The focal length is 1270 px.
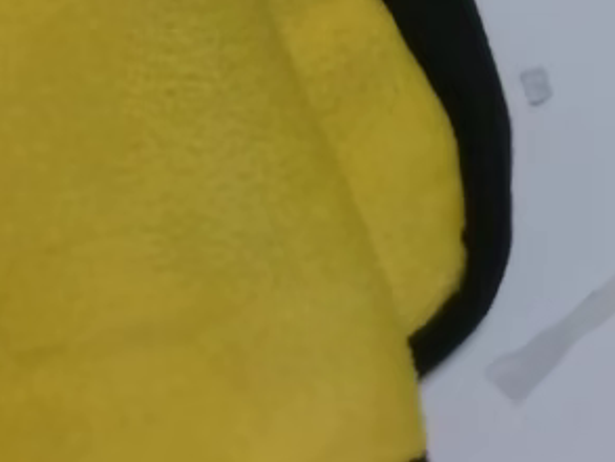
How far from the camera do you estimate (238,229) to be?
22.5 cm

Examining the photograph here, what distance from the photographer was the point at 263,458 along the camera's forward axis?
0.224 metres

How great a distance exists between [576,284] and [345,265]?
6.2 cm

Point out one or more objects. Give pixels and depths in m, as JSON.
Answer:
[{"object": "towel", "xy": [38, 110], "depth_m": 0.215}]

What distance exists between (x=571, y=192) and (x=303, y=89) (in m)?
0.067

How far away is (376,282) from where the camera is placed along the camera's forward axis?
0.233 meters

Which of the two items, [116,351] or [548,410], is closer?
[116,351]

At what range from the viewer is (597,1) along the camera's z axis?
0.844 feet

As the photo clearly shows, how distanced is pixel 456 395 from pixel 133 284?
0.077 meters

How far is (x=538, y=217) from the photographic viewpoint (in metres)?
0.262

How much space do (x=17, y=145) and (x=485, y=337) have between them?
0.103 meters

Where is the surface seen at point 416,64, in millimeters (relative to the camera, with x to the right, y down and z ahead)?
(20, -31, 236)

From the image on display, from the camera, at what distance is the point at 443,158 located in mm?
238

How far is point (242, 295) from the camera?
0.741ft

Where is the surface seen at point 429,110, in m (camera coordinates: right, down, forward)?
(0.023, -0.022, 0.237)

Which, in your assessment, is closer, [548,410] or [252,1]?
[252,1]

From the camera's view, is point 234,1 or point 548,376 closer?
point 234,1

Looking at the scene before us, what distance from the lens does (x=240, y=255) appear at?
225 mm
